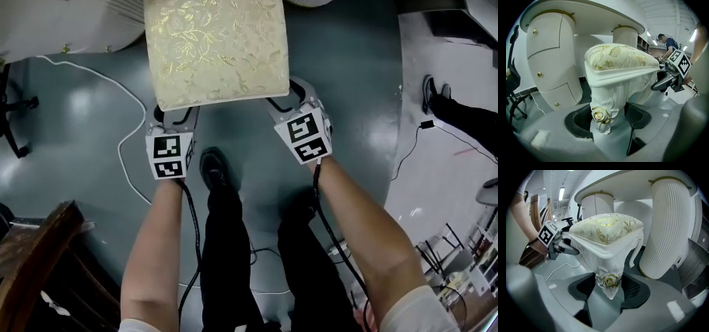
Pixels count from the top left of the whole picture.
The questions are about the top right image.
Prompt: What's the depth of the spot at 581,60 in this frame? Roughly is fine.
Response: 86 cm

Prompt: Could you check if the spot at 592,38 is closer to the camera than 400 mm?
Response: Nope

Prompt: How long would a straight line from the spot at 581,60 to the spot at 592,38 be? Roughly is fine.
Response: 48 cm

